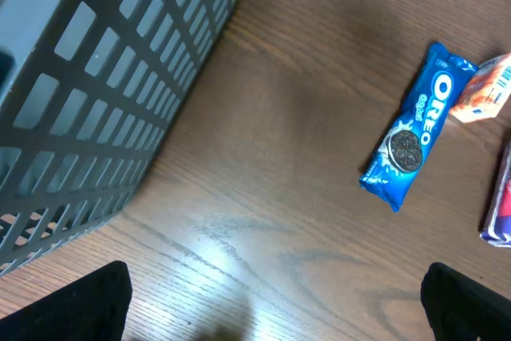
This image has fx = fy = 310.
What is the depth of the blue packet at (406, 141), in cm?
36.8
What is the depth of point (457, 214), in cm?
36.9
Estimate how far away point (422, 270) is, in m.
0.37
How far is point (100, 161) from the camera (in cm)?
22.4
